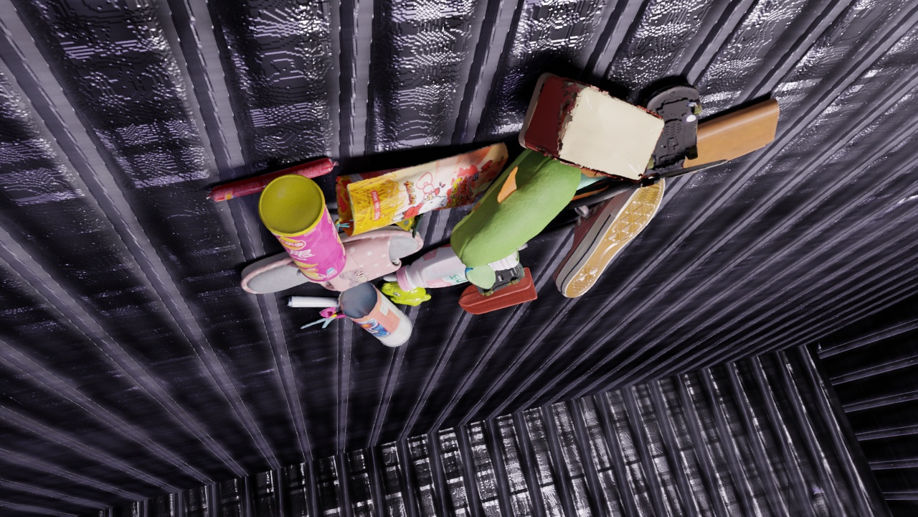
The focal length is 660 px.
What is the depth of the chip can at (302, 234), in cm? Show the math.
Edge pixels: (271, 181), (341, 271)
Real size across the view ≈ 14.1 cm
Apparent size = √((341 - 271)² + (271 - 181)²) = 114 px
Depth = focal length · real size / apparent size = 660 · 14.1 / 114 = 81.6 cm
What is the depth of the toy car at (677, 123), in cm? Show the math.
Edge pixels: (673, 86), (675, 166)
Real size across the view ≈ 10.1 cm
Apparent size = √((675 - 673)² + (166 - 86)²) = 80 px
Depth = focal length · real size / apparent size = 660 · 10.1 / 80 = 83.3 cm
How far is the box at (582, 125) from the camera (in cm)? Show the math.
Edge pixels: (529, 105), (653, 152)
Real size across the view ≈ 14.9 cm
Apparent size = √((653 - 529)² + (152 - 105)²) = 133 px
Depth = focal length · real size / apparent size = 660 · 14.9 / 133 = 73.9 cm
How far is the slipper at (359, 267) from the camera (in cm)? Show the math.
Edge pixels: (241, 287), (422, 241)
Real size across the view ≈ 27.6 cm
Apparent size = √((422 - 241)² + (287 - 241)²) = 187 px
Depth = focal length · real size / apparent size = 660 · 27.6 / 187 = 97.4 cm
